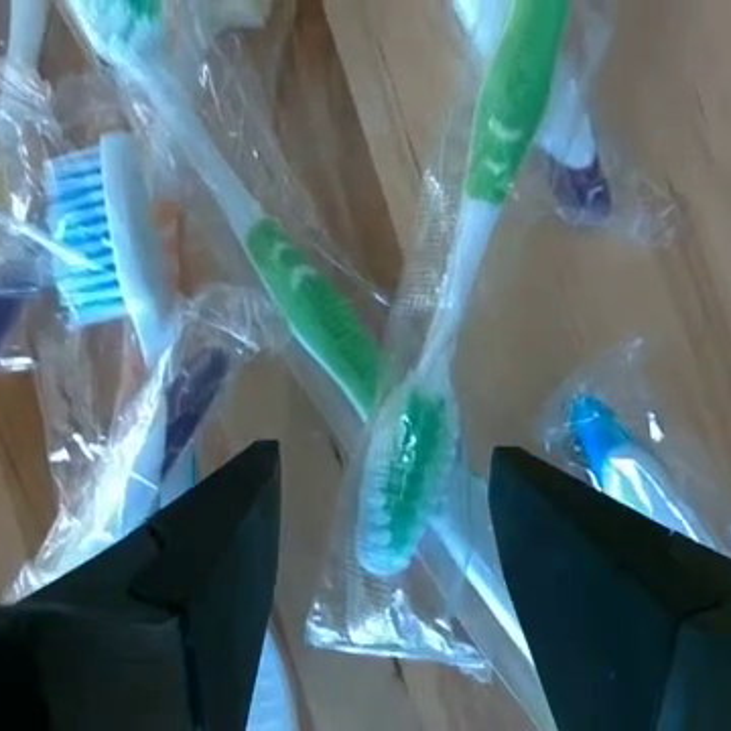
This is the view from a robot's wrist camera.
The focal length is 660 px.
To bring the fingertips to the wrapped green-handled toothbrush at pixel column 419, row 386, the gripper must move 5 mm right, 16 mm up and 5 mm forward.
